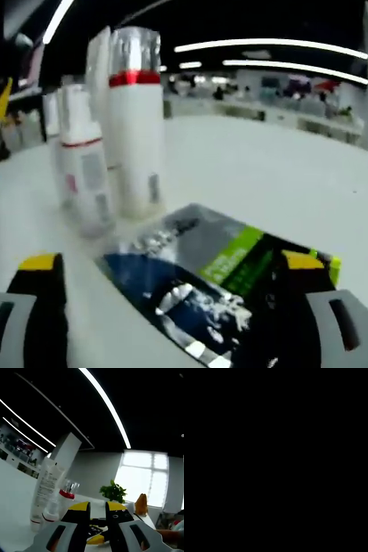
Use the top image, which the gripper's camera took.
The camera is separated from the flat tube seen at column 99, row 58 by 147 mm.
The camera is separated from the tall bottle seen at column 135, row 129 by 142 mm.
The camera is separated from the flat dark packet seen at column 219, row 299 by 100 mm.
